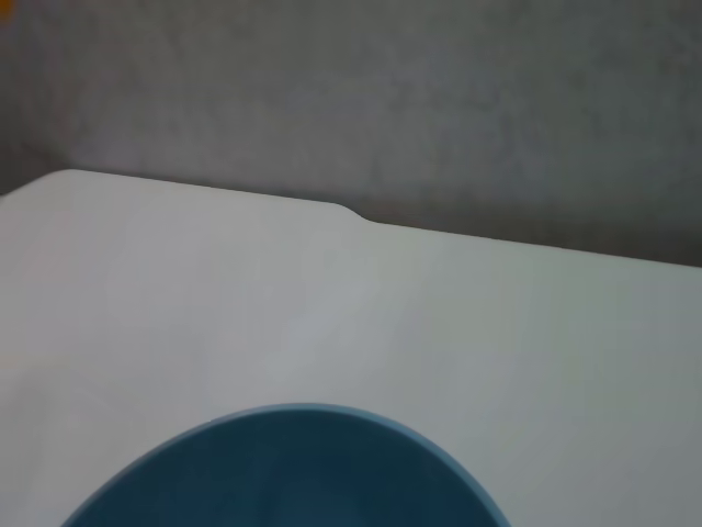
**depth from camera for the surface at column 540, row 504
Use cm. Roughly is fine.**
In camera coordinates, the surface at column 540, row 504 has a depth of 33 cm.

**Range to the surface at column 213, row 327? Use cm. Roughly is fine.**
Looking through the camera, the surface at column 213, row 327 is about 49 cm away.

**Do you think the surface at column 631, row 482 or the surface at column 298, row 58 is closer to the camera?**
Of the surface at column 298, row 58 and the surface at column 631, row 482, the one nearer the lens is the surface at column 631, row 482.

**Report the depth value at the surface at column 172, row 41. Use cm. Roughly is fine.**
The range from the camera to the surface at column 172, row 41 is 64 cm.

